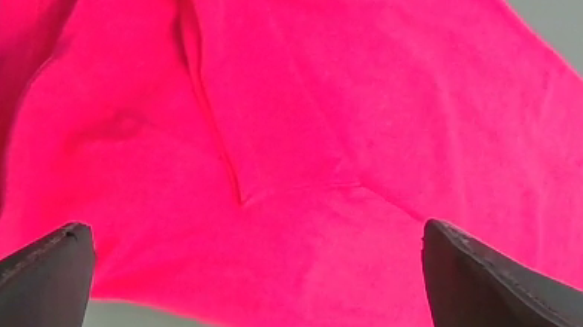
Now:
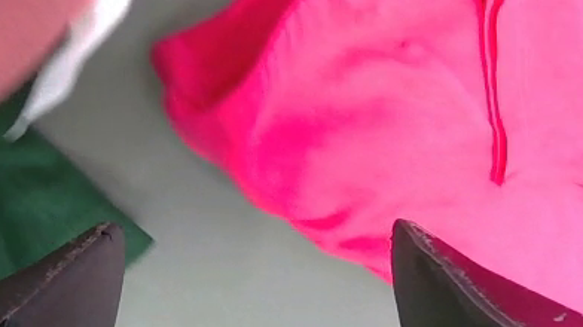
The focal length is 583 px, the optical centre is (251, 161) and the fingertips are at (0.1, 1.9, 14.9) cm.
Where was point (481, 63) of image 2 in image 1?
[200, 112]
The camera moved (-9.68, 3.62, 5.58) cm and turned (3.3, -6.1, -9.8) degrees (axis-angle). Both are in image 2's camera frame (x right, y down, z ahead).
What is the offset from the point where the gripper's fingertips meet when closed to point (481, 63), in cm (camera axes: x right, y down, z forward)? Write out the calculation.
Match in image 1: (200, 112)
Lens distortion: small
With the camera's turn undone = (200, 112) rotated by (-3.3, 6.1, 9.8) degrees = (268, 143)
Disparity in x = 268 - 481 = -213 px
Pixels from centre = 268 - 251 = 17 px
Depth = (focal length × move right - pixels from centre × move ahead) / disparity = (583 × (-9.68) - 17 × 5.58) / (-213) = (-5643.44 - 94.86) / (-213) = -5738.3 / (-213) = 26.9 cm
Right of the camera = (x - centre x) × depth / focal length = (481 - 251) × 26.9 / 583 = 10.6 cm
Down from the camera = (y - centre y) × depth / focal length = (63 - 161) × 26.9 / 583 = -4.5 cm
Offset = (right, down, depth) - fingertips = (10.6, -4.5, 26.9) - (0.1, 1.9, 14.9) = (10.5, -6.4, 12.0) cm
Between the fingers? no
